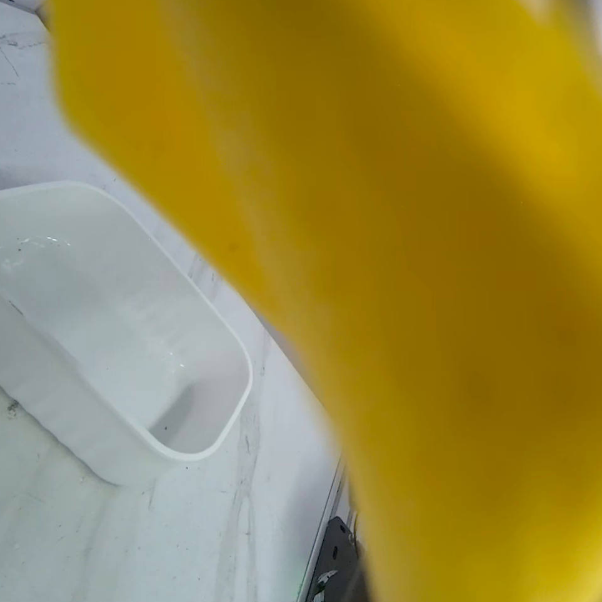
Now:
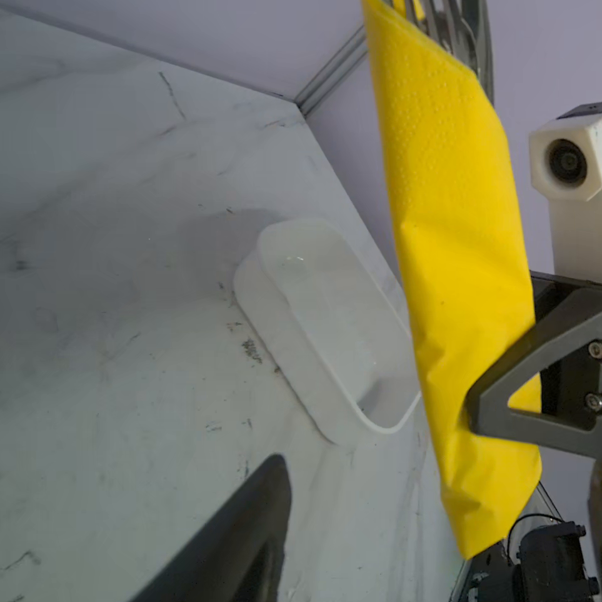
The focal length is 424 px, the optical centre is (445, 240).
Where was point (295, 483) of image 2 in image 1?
[56, 558]
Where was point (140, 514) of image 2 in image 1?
out of view
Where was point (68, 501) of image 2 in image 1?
out of view
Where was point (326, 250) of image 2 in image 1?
[96, 226]
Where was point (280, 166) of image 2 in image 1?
[10, 105]
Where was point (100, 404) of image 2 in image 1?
out of view
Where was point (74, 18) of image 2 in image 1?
out of view
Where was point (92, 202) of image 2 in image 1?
out of view
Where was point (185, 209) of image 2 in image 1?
out of view
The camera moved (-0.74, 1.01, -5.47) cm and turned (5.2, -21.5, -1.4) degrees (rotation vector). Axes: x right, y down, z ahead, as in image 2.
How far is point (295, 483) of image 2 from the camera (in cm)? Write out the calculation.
Match in image 1: (56, 558)
Lens distortion: small, but non-square pixels can throw off triangulation
Depth by eye ≈ 38.9 cm
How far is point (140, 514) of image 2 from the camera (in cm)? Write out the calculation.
Match in image 1: out of view, so can't triangulate
Depth by eye ≈ 28.6 cm
